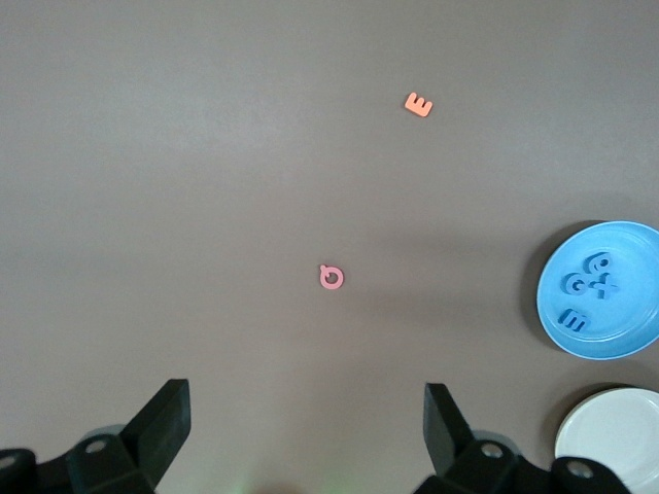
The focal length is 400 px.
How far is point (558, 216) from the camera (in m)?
0.545
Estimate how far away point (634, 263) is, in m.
0.548
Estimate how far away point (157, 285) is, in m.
0.576
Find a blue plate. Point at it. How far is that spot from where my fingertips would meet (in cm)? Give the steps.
Where the fingertips would meet: at (307, 402), depth ~ 16.4 cm
Blue plate: at (598, 287), depth ~ 55.3 cm
Ahead = object depth - fingertip depth = 55.3 - 16.4 = 38.9 cm
Right of the fingertips ~ 38.2 cm
Down from the fingertips ~ -1.1 cm
Distance = sqrt(ahead**2 + right**2 + down**2) = sqrt(38.9**2 + 38.2**2 + (-1.1)**2) = 54.5 cm
